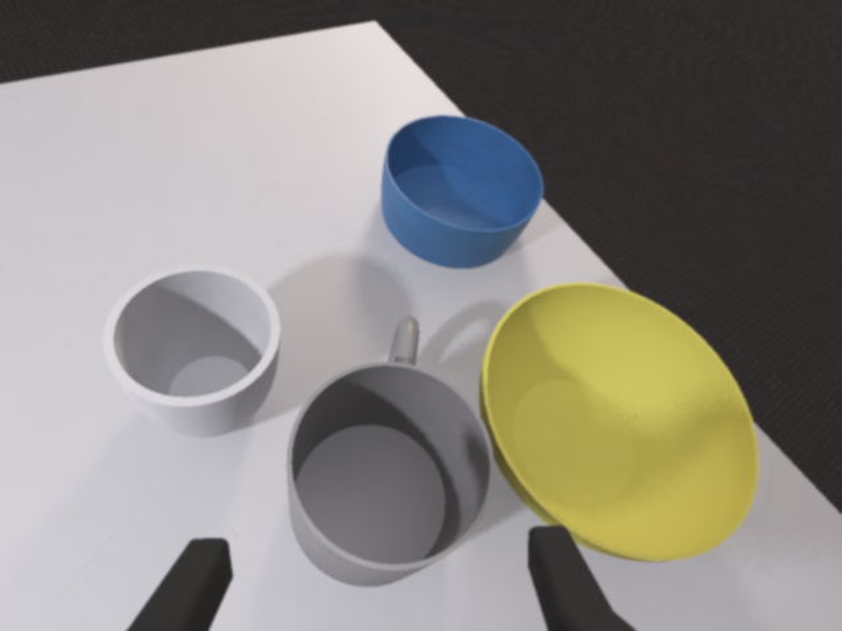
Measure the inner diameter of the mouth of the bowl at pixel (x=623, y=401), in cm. 14 cm
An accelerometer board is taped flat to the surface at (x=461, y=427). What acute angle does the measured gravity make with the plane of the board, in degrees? 1°
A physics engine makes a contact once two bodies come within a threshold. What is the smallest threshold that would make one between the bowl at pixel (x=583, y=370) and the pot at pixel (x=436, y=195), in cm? 5 cm
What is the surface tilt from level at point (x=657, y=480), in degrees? 45°
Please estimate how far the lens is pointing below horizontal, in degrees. 55°
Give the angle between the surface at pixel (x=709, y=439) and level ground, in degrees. 62°
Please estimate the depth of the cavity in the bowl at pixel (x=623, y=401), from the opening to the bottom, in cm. 5 cm
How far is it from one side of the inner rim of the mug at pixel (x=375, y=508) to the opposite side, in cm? 8 cm
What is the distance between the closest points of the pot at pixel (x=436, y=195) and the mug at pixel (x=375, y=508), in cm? 7 cm
